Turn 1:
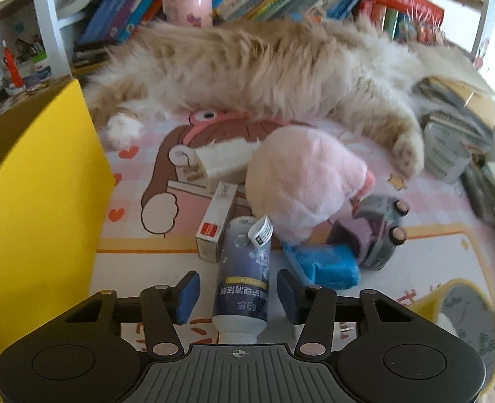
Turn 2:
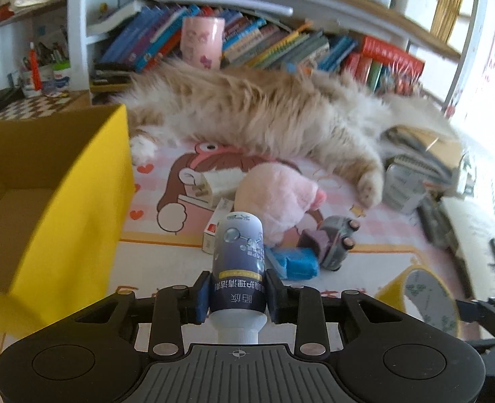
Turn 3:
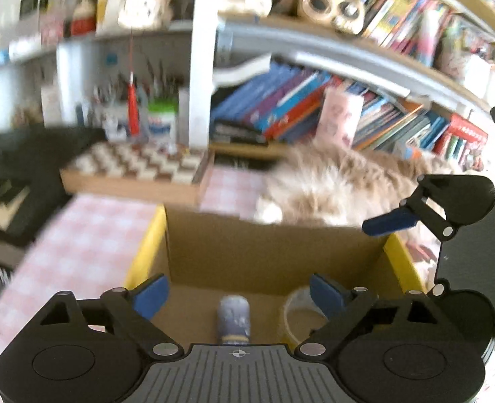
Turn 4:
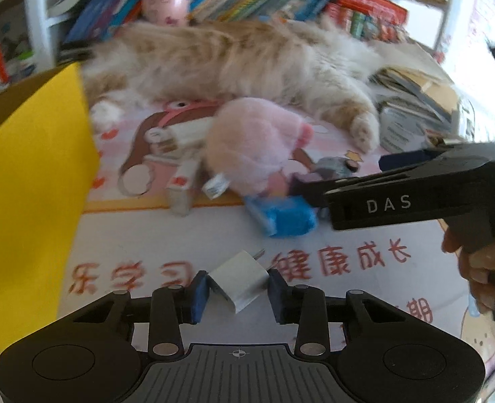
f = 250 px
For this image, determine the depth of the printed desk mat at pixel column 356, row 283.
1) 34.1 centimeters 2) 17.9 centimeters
2

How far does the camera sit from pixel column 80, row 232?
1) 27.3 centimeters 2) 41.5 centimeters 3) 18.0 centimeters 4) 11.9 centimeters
3

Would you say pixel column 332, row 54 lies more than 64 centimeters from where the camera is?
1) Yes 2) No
2

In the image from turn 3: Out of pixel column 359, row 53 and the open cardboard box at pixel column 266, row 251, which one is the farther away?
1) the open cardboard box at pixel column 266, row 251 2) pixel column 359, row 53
2

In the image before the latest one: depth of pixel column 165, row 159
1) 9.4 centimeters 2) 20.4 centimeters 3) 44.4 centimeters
3

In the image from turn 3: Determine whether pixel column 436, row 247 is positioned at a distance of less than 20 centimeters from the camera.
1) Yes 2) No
2

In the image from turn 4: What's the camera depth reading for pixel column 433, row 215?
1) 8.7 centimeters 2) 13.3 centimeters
1

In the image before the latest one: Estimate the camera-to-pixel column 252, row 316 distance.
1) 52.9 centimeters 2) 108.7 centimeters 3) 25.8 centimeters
3

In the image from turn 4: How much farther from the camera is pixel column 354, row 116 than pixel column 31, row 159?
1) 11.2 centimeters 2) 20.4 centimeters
2

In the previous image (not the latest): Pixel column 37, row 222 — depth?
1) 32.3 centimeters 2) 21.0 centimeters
1

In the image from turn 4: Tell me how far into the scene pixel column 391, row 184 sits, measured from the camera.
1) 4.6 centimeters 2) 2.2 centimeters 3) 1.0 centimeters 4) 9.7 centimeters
4

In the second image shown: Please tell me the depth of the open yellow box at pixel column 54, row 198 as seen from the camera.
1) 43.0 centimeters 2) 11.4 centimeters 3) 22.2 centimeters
2

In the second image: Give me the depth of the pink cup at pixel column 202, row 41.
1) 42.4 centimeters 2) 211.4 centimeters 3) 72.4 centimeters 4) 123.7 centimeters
1

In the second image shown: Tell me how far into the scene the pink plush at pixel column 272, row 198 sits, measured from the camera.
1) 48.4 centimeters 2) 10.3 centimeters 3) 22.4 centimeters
3

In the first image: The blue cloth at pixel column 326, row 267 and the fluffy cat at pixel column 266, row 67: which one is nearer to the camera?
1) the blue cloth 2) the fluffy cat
1

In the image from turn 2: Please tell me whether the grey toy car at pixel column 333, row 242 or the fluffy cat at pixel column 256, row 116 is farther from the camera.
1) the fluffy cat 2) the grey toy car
1

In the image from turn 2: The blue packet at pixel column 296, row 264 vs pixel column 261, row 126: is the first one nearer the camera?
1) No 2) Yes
2

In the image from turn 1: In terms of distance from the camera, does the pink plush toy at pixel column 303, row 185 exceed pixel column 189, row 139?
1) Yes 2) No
2

